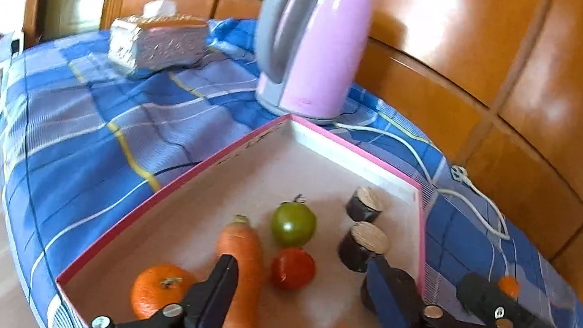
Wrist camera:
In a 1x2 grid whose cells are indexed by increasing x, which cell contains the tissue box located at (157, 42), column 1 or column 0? column 0
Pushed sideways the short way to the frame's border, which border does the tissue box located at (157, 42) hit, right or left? left
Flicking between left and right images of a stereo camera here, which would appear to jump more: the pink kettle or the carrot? the carrot
